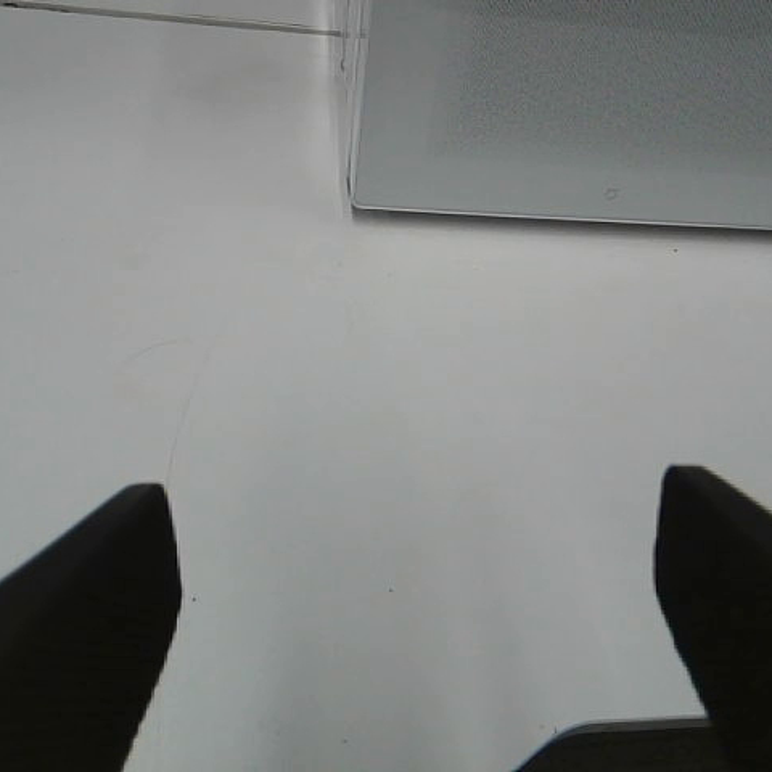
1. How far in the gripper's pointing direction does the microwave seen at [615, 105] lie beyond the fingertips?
Something like 391 millimeters.
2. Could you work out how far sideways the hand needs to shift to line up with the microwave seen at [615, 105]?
About 122 millimeters right, I think.
